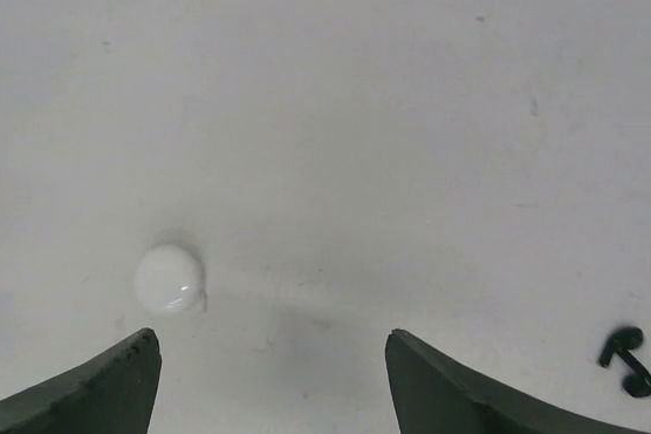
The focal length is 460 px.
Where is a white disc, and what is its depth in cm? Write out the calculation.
Position in the image: (168, 284)
Endpoints: (169, 245), (169, 314)
Apparent size = 314 - 245 = 69 px
Real size ≈ 4.9 cm
Distance = focal length · real size / apparent size = 460 · 4.9 / 69 = 32.7 cm
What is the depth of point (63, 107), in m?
0.354
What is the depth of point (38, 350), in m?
0.345
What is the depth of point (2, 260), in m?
0.352
